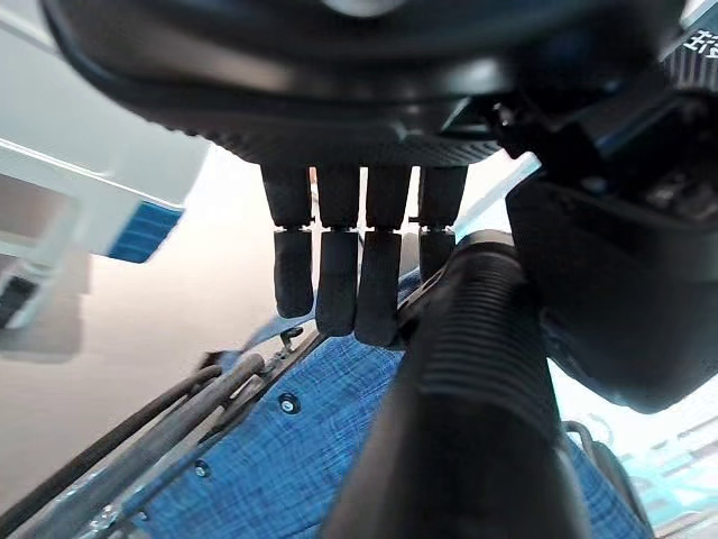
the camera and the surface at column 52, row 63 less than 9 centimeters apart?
No

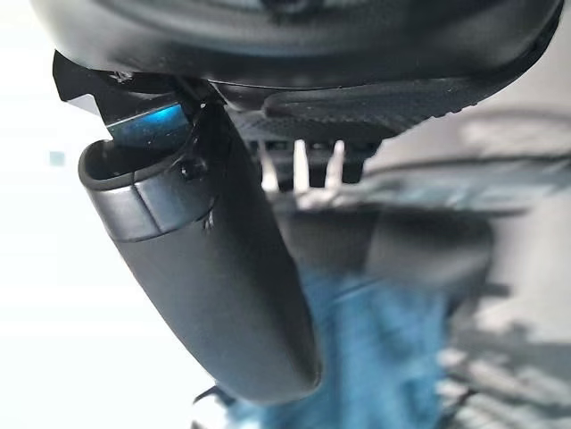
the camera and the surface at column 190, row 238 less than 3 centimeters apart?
No

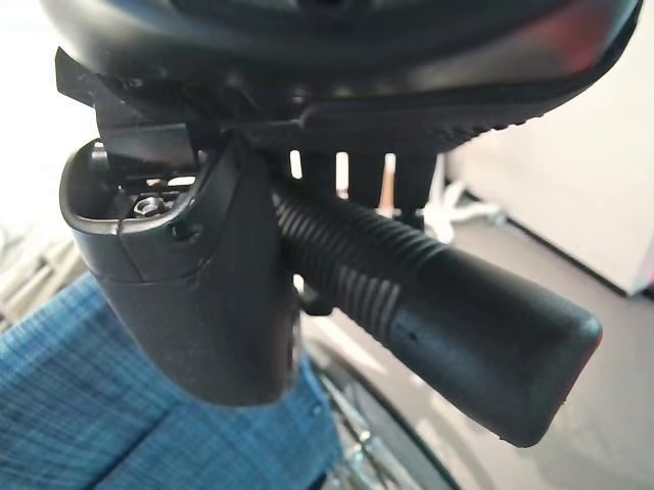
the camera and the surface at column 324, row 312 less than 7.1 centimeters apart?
No

